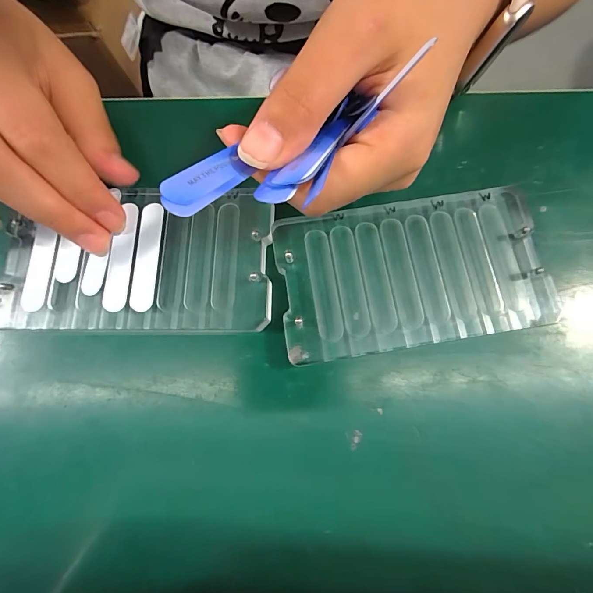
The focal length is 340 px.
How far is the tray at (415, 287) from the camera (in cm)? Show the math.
Endpoints: (283, 329), (554, 284)
True size ≈ 12.9 cm
Apparent size = sqrt((554 - 283)^2 + (329 - 284)^2) = 275 px
Distance = focal length * true size / apparent size = 340 * 12.9 / 275 = 15.9 cm
